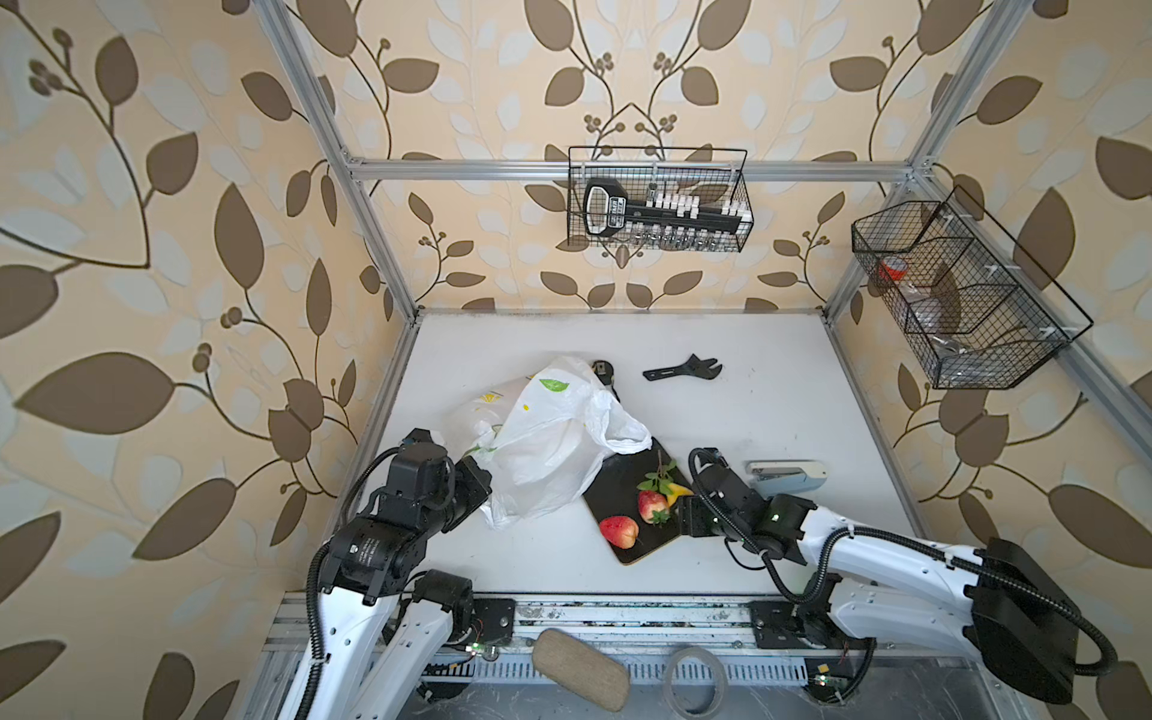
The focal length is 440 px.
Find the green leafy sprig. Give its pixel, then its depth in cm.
(660, 480), 85.8 cm
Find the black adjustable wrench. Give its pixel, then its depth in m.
(707, 369), 1.095 m
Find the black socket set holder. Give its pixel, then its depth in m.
(608, 207), 0.855 m
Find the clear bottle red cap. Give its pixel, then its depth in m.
(945, 347), 0.731 m
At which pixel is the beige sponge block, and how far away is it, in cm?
(567, 660), 68.9 cm
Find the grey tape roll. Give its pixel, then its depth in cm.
(718, 671), 72.2 cm
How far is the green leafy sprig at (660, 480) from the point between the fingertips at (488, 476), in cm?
33.3
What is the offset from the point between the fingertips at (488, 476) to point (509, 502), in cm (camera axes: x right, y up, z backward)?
2.4, -6.0, -5.4
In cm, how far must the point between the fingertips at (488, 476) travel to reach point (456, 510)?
13.6
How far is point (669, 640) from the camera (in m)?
0.74
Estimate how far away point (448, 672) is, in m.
0.74
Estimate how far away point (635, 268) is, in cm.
115.4
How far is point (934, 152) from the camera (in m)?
0.88
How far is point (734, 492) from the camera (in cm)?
63.8
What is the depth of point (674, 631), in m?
0.75
